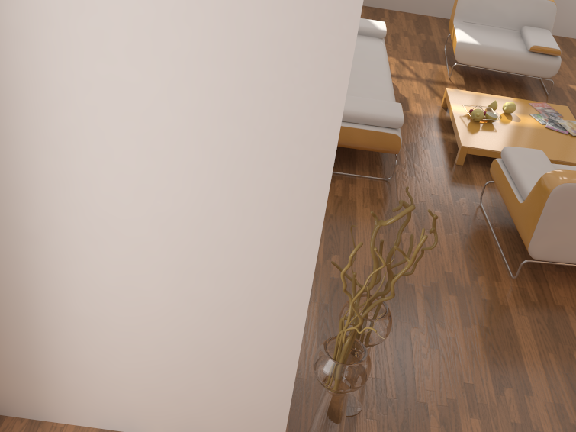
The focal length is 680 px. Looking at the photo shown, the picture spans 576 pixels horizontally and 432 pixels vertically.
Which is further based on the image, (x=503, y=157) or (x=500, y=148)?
(x=500, y=148)

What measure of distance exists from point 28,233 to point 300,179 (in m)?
0.86

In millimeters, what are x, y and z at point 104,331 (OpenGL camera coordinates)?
(-614, -388, -2285)

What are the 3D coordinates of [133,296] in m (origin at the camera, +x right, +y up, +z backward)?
(-0.50, -0.26, -2.19)

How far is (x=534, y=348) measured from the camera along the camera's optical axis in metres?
3.22

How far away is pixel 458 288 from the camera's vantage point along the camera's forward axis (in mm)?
3536

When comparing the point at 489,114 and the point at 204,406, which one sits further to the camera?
the point at 489,114

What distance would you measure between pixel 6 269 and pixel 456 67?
16.5ft

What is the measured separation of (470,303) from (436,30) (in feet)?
14.4

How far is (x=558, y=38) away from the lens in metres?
7.41

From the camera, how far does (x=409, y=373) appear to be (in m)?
2.99

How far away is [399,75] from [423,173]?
1688 mm

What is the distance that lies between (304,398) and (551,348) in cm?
128

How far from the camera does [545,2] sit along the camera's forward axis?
613 centimetres

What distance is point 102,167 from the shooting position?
193 centimetres

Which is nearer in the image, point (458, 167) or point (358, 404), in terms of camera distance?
point (358, 404)

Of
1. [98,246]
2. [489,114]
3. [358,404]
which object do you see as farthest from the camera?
[489,114]

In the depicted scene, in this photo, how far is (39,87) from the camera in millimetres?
1806

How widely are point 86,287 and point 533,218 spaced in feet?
7.54

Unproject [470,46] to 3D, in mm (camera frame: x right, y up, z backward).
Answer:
(1568, 1459, -5797)

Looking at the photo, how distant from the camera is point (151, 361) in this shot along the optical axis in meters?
2.35

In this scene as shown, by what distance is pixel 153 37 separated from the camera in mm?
1702

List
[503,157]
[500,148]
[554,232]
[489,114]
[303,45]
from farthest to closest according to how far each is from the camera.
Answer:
[489,114] → [500,148] → [503,157] → [554,232] → [303,45]
